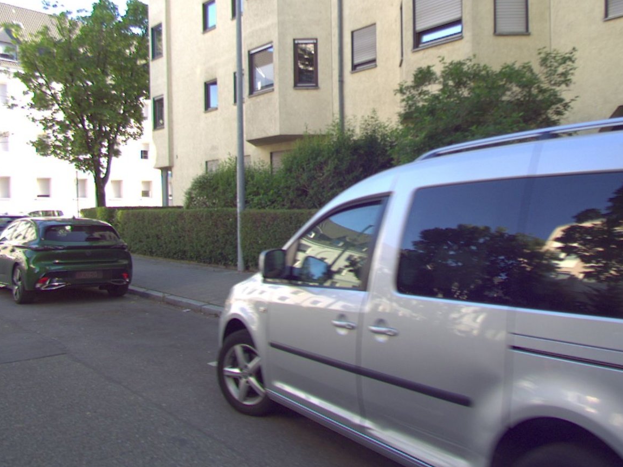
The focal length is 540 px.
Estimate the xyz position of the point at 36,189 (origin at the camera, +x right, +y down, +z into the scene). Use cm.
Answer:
(-1910, -306, 3935)

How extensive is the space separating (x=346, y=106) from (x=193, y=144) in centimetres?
804

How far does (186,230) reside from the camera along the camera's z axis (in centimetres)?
1372

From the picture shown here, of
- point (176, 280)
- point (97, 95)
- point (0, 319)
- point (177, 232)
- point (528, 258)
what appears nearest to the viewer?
point (528, 258)

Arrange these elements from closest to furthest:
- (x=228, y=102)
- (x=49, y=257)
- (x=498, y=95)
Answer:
(x=498, y=95), (x=49, y=257), (x=228, y=102)

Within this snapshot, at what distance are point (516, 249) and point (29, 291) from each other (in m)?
8.60

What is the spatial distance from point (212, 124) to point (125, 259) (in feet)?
32.3

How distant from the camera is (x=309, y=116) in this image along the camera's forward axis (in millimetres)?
14211

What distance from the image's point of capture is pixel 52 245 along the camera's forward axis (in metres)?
9.22

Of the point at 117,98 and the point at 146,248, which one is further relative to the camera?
the point at 117,98

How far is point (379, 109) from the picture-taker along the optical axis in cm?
1287

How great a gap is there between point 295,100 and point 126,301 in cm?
687

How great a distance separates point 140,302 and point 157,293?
33 cm

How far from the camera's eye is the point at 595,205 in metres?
1.98

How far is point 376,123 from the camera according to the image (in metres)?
11.2

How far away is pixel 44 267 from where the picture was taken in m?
9.11

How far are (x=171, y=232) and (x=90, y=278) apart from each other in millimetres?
4960

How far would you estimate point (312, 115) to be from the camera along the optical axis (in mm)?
14188

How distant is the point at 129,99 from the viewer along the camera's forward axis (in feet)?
75.6

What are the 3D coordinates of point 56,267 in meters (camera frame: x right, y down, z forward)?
(-4.12, 0.53, 9.17)

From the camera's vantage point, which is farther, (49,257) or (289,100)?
(289,100)

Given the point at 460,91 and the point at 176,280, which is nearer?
the point at 460,91

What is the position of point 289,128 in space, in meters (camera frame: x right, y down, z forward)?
(-0.55, -2.72, 14.29)
